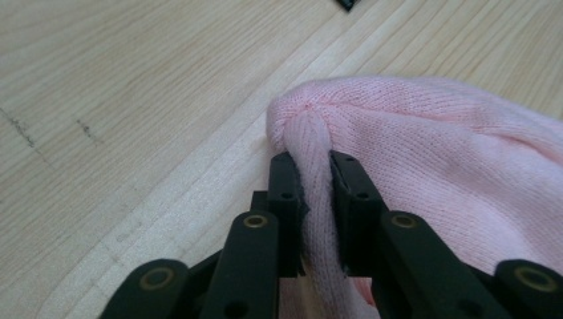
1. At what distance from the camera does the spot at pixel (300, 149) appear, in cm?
10.1 cm
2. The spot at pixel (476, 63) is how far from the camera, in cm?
16.0 cm
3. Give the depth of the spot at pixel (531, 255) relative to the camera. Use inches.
5.0 in
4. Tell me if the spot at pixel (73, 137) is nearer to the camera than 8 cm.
no
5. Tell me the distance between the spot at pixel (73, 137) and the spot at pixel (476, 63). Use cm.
21.0 cm
